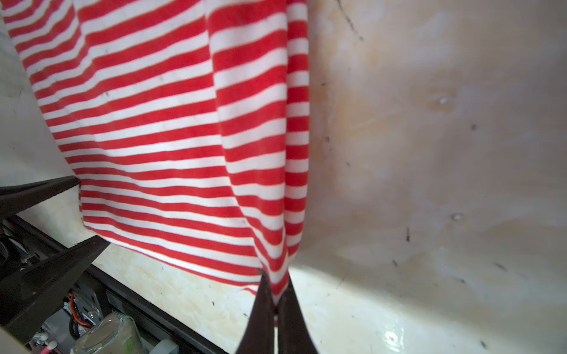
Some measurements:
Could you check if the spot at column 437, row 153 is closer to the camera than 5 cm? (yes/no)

No.

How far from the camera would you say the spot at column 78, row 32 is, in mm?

Maybe 108 mm.

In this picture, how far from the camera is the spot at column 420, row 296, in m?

The spot at column 420, row 296 sits about 0.085 m away.

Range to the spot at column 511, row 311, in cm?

About 7.3 cm from the camera.

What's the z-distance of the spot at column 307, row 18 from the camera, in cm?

Maybe 7.0 cm.

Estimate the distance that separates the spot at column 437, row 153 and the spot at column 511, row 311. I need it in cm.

I'd say 6.2 cm.

